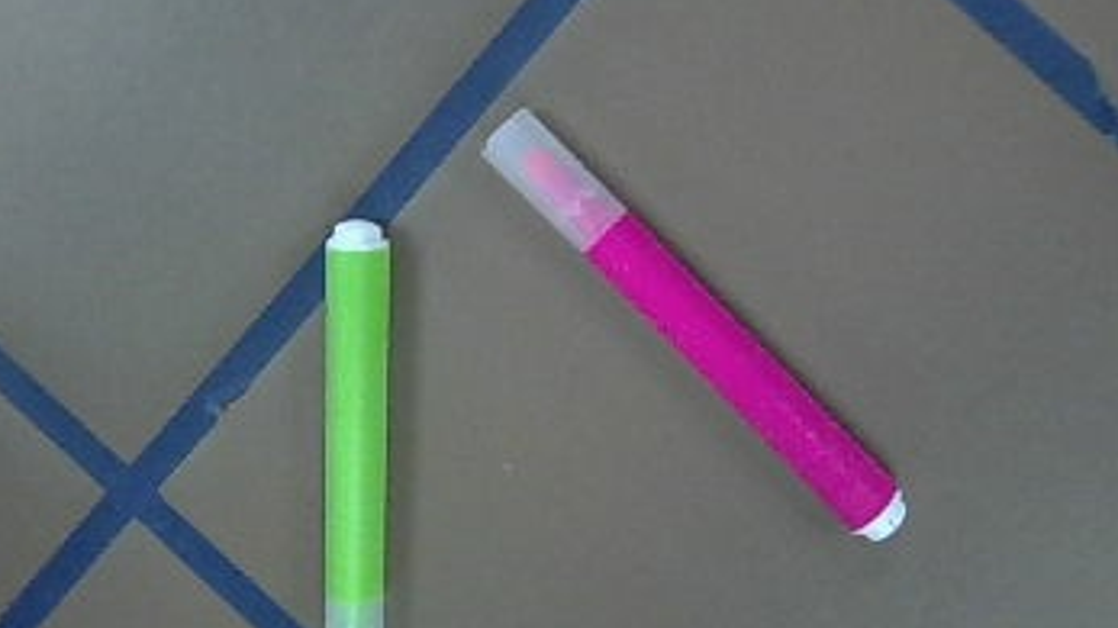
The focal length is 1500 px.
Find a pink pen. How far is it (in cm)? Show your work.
Location: (536, 165)
Edge pixels: (501, 126), (894, 525)
Span in the image = sqrt((894 - 501)^2 + (525 - 126)^2) = 560 px
True span ≈ 13.3 cm
Distance from the camera = focal length * true span / span in the image = 1500 * 13.3 / 560 = 35.6 cm
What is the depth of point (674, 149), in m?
0.358
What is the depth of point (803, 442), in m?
0.354
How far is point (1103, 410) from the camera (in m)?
0.349
